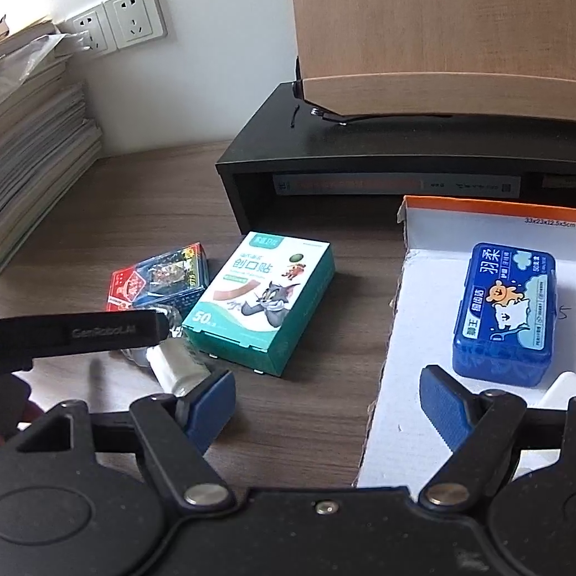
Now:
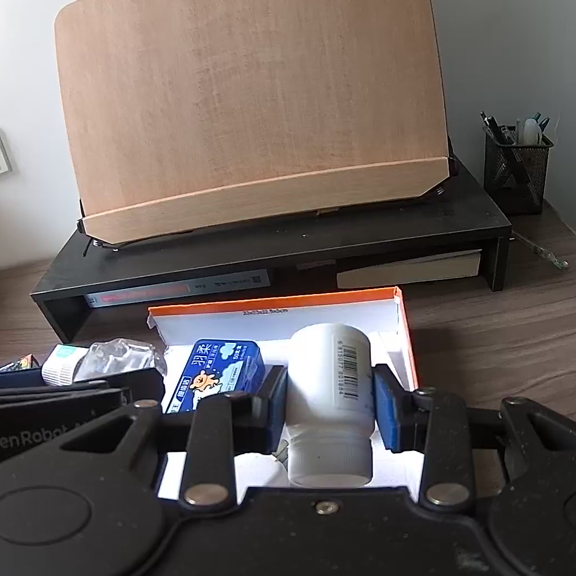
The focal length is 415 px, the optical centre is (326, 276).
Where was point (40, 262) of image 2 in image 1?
[185, 146]
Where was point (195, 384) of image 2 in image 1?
[492, 296]
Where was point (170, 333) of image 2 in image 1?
[419, 233]
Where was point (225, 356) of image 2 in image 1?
[523, 266]
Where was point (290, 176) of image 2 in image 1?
[572, 80]
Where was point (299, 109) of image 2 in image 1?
out of view
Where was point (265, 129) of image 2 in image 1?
[547, 23]
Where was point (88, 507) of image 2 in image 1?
on the gripper
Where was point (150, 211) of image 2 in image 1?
[403, 83]
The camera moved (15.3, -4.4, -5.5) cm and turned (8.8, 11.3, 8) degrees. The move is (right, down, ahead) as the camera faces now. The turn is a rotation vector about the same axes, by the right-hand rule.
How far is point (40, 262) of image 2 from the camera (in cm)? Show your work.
Match in image 1: (185, 146)
Lens distortion: too large to triangulate
Estimated depth ≈ 57.3 cm
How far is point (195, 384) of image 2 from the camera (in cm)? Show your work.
Match in image 1: (492, 296)
Lens distortion: too large to triangulate
Estimated depth ≈ 29.9 cm
